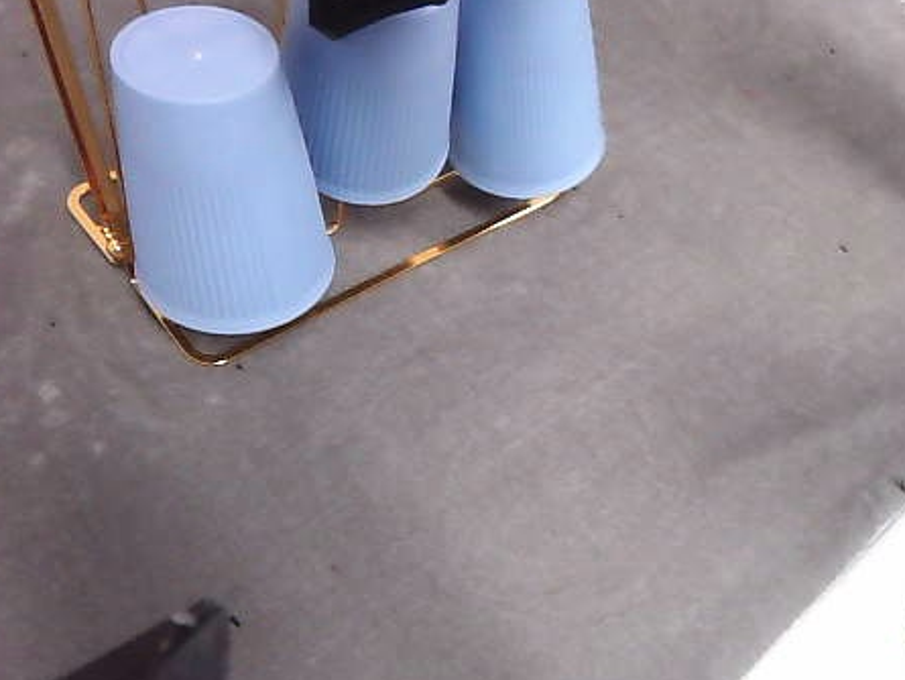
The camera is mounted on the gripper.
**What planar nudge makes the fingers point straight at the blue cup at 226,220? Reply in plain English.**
That's 13.1 centimeters to the left and 1.2 centimeters up.

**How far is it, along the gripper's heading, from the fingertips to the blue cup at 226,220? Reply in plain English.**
Close to 24.3 centimeters.

